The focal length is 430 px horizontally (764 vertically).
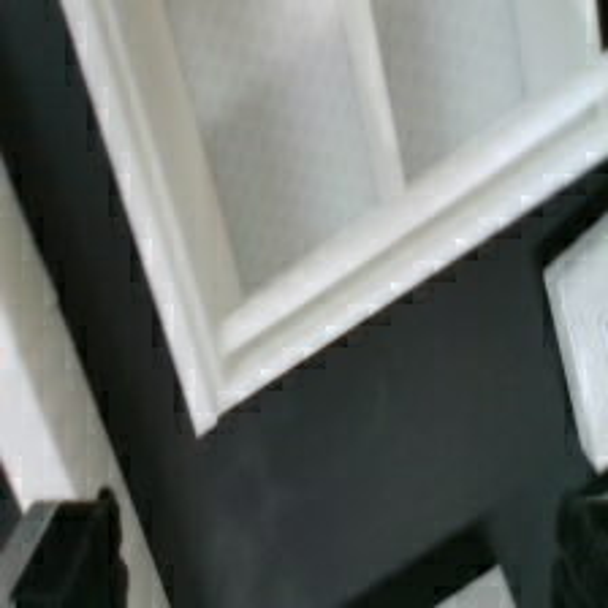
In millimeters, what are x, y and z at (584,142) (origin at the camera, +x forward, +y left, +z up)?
(122, -78, 25)

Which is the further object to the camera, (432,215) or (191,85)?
(191,85)

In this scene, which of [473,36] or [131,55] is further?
[473,36]

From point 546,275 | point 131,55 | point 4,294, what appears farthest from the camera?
point 546,275

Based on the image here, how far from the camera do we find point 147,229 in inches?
4.67

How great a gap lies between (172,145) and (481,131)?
120 mm

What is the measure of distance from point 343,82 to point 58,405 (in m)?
0.133

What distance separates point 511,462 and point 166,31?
182mm

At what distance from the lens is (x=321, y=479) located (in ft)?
0.654

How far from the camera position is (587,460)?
0.660 ft

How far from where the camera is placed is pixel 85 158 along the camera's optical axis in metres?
0.173

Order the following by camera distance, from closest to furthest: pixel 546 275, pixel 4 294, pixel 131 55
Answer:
pixel 131 55 → pixel 4 294 → pixel 546 275

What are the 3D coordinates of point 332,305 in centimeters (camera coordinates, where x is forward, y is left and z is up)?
(12.8, -0.7, -0.1)

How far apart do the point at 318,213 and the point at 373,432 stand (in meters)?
0.063

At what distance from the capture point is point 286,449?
0.644 ft

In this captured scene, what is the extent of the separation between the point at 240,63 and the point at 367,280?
0.077 meters

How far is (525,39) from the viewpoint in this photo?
0.535 ft

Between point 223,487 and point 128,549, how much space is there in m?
0.043

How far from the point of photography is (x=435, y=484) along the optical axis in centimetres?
20.1

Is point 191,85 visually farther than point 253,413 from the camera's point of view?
No

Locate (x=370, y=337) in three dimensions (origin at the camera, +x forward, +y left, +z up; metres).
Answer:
(0.188, -0.027, -0.010)

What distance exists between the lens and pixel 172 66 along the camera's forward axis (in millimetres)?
156

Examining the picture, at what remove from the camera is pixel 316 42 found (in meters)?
0.168
